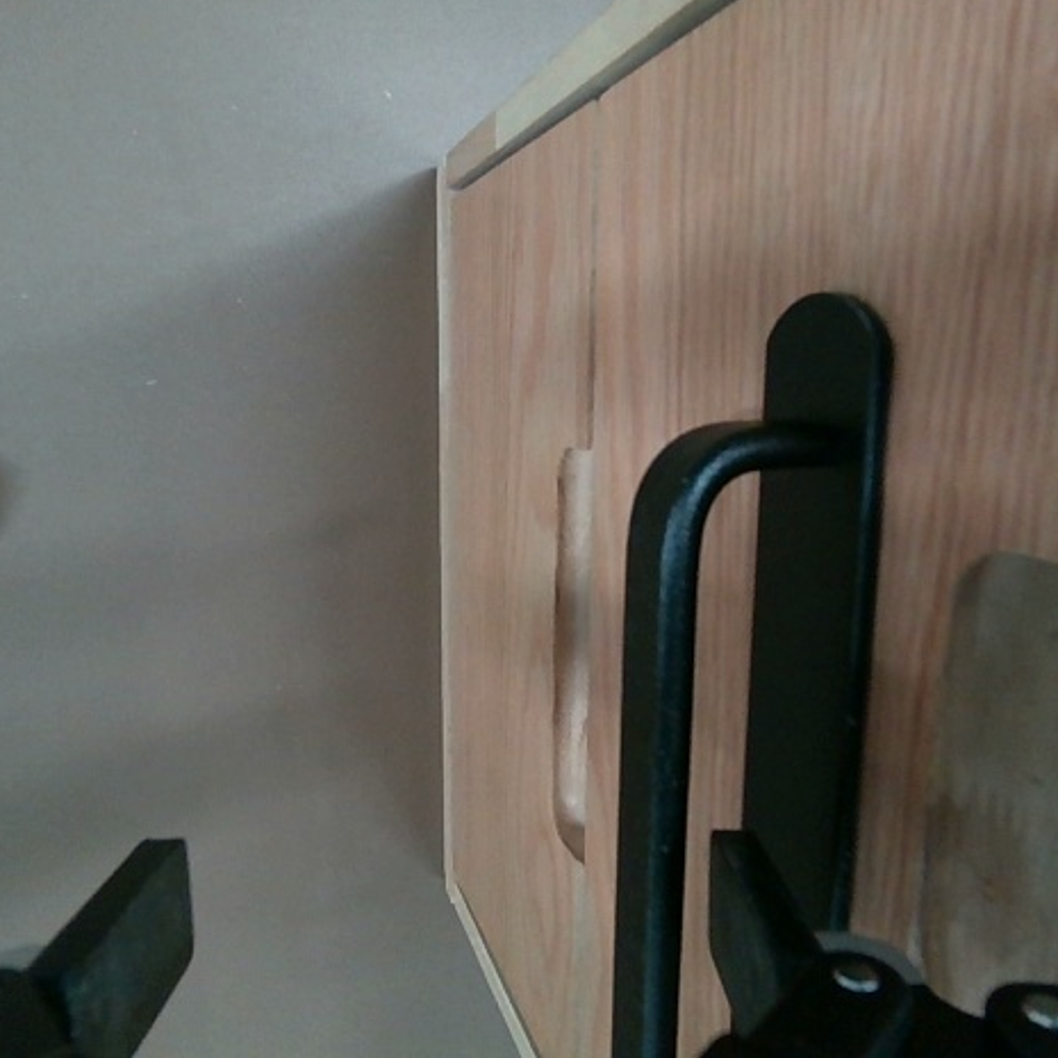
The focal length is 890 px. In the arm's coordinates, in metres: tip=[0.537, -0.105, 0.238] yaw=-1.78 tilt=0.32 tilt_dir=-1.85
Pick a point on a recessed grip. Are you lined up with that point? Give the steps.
Recessed grip: at (572, 649)
Where the gripper would land: (307, 551)
Offset right in the image ≈ 0.061 m
Offset up in the image ≈ -0.003 m
Image right, in the arm's axes = (cos(yaw), sin(yaw)) = (cos(-1.78), sin(-1.78)) = (-0.208, -0.978)
Image up, in the arm's axes = (-sin(yaw), cos(yaw)) = (0.978, -0.208)
Move = offset right × image right + offset up × image up = 0.061 × (-0.208, -0.978) + (-0.003) × (0.978, -0.208) = (-0.016, -0.059) m
Target = tip + move = (0.537, -0.105) + (-0.016, -0.059) = (0.521, -0.164) m
Length of the move = √((-0.016)² + (-0.059)²) = 0.061 m
Lined up (within 0.02 m)? 0.061 ≥ 0.02, so no
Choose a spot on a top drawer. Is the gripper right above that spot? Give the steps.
Top drawer: at (981, 308)
Where the gripper would land: (307, 551)
Offset right in the image ≈ 0.063 m
Offset up in the image ≈ 0.088 m
Image right, in the arm's axes = (cos(yaw), sin(yaw)) = (cos(-1.78), sin(-1.78)) = (-0.208, -0.978)
Image up, in the arm's axes = (-sin(yaw), cos(yaw)) = (0.978, -0.208)
Move = offset right × image right + offset up × image up = 0.063 × (-0.208, -0.978) + 0.088 × (0.978, -0.208) = (0.073, -0.080) m
Target = tip + move = (0.537, -0.105) + (0.073, -0.080) = (0.610, -0.185) m
Length of the move = √(0.073² + (-0.080)²) = 0.108 m
Lined up (within 0.02 m)? 0.108 ≥ 0.02, so no
